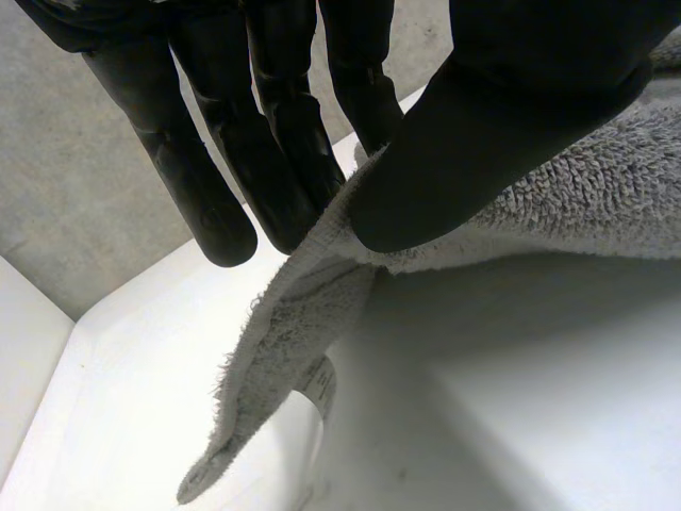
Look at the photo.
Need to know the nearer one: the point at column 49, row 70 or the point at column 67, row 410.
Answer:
the point at column 67, row 410
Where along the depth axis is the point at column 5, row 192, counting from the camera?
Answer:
591 mm
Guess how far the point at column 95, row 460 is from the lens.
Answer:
355 mm
